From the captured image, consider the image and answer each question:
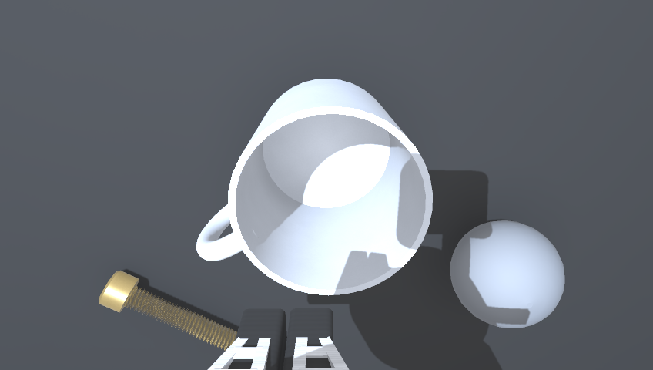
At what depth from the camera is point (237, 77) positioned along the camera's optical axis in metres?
0.255

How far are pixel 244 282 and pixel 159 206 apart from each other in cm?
8.1

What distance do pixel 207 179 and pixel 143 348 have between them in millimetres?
150

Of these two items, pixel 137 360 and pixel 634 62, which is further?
pixel 137 360

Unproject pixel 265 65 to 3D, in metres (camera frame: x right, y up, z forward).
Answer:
(-0.037, 0.072, 0.253)

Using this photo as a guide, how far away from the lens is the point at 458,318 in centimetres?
32.0

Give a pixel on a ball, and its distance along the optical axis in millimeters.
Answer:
(507, 274), 237 millimeters

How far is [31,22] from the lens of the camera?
24.2cm

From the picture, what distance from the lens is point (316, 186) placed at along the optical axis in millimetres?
276

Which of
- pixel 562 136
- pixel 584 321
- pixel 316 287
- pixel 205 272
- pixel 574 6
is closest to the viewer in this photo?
pixel 316 287

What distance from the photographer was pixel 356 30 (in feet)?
0.810

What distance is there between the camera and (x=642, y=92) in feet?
0.862

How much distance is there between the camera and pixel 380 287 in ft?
1.012

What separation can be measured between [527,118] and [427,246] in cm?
10.7

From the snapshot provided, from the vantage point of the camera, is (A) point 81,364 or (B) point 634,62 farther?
(A) point 81,364

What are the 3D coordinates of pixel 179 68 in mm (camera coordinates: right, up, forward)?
(-89, 70, 252)

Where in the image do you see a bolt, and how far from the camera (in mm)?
(128,294), 281 mm

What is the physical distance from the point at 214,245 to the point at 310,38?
13.2cm

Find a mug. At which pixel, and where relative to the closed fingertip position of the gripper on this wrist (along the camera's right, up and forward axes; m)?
[325, 193], offset (0.008, 0.031, 0.180)

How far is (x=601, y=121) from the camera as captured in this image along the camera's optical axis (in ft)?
0.881
